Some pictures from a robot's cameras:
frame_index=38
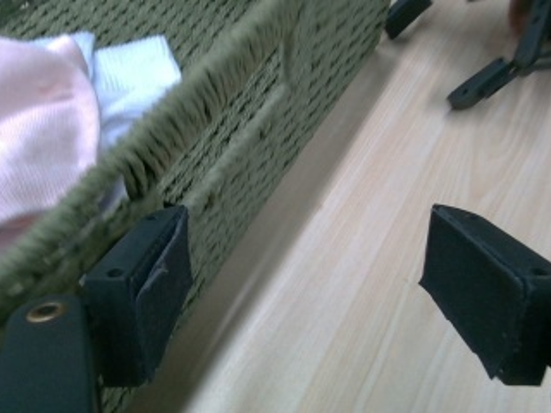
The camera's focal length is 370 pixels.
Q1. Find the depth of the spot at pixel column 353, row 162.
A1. about 23.4 cm

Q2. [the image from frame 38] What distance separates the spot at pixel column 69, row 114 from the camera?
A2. about 16.8 cm

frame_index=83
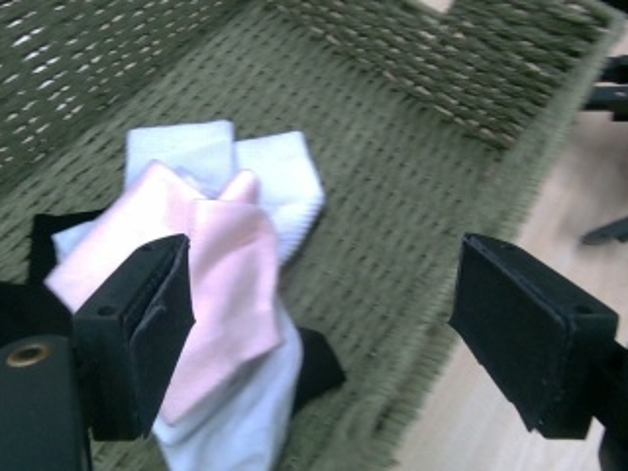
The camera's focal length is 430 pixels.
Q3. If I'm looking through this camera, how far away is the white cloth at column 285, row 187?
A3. about 27.3 cm

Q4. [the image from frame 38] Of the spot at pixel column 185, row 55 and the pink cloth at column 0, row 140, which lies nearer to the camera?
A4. the pink cloth at column 0, row 140

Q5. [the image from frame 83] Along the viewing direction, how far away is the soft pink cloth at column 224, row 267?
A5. about 19.1 cm

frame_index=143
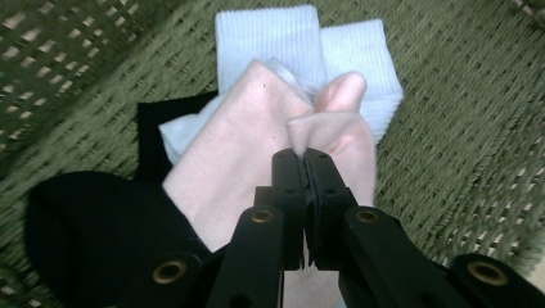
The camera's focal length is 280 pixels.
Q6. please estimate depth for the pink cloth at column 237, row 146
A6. about 13.3 cm

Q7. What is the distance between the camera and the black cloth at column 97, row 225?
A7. about 15.7 cm

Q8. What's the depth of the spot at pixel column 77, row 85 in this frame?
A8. about 18.1 cm

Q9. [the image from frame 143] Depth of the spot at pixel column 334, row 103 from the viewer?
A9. about 13.5 cm

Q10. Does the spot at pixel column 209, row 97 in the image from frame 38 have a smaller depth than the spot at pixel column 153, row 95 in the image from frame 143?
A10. yes

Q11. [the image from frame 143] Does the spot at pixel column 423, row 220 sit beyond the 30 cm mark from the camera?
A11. no

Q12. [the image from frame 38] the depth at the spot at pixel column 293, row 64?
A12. about 15.7 cm

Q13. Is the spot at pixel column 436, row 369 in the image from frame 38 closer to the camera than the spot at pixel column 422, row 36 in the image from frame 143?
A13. yes

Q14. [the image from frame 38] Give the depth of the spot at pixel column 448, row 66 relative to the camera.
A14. about 28.8 cm

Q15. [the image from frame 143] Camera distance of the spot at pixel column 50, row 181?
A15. about 15.3 cm

